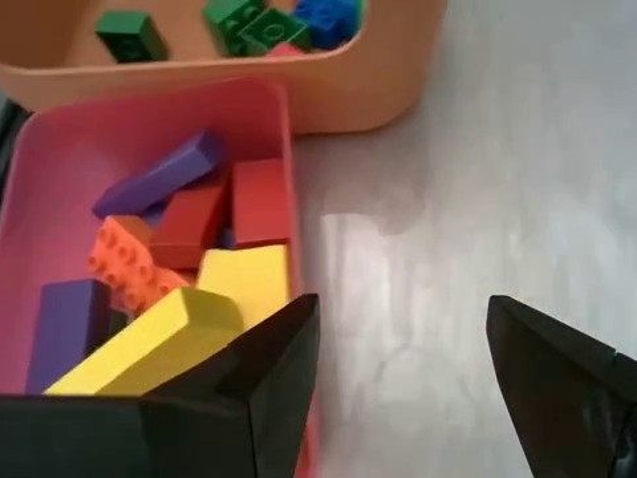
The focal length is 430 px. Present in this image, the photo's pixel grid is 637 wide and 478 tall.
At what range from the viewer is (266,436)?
2.74 inches

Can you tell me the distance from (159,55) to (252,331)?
275 mm

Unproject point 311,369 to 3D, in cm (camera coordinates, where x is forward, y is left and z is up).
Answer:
(9.6, 0.1, -2.9)

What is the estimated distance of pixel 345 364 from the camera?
0.212m

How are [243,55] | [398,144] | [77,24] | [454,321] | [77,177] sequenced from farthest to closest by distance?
[77,24] → [243,55] → [398,144] → [77,177] → [454,321]

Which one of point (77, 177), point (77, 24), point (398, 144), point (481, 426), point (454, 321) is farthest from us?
point (77, 24)

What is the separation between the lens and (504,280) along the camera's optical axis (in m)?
0.217

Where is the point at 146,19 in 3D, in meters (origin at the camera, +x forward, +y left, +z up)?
(0.285, 0.109, 0.141)

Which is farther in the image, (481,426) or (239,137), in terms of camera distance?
(239,137)

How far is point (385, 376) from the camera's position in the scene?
0.207m

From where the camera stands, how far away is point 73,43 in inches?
12.33

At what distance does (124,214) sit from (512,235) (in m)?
0.211

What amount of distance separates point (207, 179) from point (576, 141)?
0.704 feet

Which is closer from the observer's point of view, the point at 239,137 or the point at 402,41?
the point at 402,41

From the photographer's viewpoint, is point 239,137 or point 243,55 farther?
point 243,55

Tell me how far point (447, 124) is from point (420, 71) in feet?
0.139

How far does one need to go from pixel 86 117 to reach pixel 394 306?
17.9cm

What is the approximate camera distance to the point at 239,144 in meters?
0.240

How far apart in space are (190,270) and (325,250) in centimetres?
7.1

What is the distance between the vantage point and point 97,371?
15.1cm

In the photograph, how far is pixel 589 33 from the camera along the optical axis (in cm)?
27.4

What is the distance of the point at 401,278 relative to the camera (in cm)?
22.6

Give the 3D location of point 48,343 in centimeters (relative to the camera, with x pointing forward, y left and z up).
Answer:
(18.9, 11.3, -4.4)
